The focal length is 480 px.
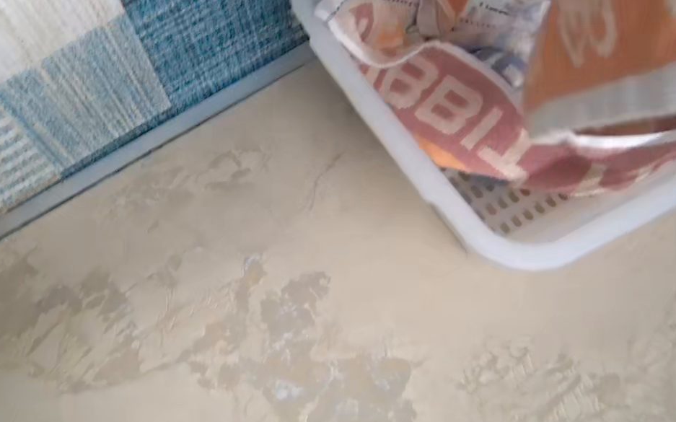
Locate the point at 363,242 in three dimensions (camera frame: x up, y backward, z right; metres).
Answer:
(-0.025, -0.404, 0.017)

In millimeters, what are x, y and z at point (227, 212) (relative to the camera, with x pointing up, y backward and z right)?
(-1, -419, -100)

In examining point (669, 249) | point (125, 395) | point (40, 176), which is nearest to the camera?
point (125, 395)

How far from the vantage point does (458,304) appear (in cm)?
38.1

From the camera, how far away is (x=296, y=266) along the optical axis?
15.60 inches

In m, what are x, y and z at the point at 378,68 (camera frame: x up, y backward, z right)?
(0.101, -0.392, 0.026)

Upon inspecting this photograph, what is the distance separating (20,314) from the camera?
14.93 inches

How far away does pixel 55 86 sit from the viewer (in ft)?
1.298

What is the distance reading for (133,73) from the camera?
17.08 inches

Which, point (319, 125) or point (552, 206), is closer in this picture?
point (552, 206)

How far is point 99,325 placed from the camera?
1.229 feet

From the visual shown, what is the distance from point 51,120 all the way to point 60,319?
0.174 m

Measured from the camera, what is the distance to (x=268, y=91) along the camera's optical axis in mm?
476

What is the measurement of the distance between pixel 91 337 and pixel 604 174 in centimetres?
39.6

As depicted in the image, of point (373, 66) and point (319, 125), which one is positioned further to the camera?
point (319, 125)

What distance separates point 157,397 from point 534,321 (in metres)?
0.282

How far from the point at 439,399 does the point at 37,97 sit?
40.1 cm

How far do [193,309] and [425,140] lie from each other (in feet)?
0.728

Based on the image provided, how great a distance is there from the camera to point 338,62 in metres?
0.353

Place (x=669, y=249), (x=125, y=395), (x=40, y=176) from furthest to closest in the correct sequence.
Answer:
1. (x=40, y=176)
2. (x=669, y=249)
3. (x=125, y=395)

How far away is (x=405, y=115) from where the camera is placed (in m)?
0.407

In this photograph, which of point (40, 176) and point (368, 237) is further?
point (40, 176)

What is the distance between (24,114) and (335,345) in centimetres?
33.1
